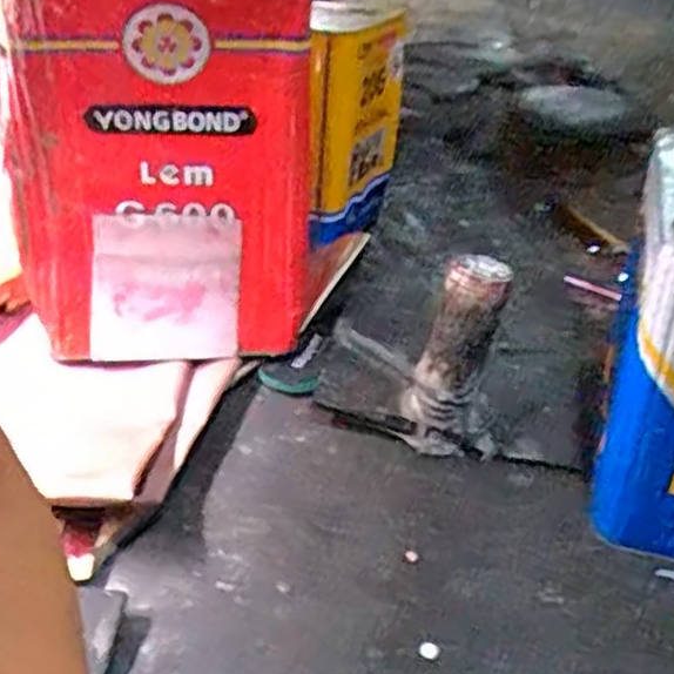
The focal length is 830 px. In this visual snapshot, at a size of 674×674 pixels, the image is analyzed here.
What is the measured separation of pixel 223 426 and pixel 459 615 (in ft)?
0.826

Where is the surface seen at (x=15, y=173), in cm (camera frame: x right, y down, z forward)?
(-28.0, -14.3, 71.1)

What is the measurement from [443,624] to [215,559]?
0.178 meters

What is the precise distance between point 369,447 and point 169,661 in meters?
0.255

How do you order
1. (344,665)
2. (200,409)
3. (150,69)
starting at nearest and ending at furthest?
1. (344,665)
2. (150,69)
3. (200,409)

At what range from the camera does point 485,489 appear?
0.722m

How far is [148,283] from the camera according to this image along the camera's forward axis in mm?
769

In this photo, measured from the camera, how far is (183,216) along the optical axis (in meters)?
0.753

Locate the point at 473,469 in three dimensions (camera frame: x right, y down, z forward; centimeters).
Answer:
(12.0, 11.6, 73.7)

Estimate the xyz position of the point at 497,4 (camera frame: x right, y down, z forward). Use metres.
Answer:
(0.465, -0.967, 2.402)

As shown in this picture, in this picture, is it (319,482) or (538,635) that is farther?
(319,482)

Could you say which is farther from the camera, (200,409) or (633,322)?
(200,409)

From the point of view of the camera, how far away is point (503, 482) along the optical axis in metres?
0.725

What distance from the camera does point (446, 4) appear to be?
2.750 metres

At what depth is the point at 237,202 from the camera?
0.746m

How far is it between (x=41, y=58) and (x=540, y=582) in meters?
0.564

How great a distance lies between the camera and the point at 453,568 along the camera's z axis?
2.169ft

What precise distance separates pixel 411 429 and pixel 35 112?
420mm

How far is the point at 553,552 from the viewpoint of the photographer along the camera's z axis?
664 millimetres

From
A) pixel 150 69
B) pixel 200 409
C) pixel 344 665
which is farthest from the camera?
pixel 200 409

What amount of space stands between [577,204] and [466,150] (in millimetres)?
203

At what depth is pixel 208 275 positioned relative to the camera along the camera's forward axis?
77.5cm

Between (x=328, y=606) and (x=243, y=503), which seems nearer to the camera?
(x=328, y=606)
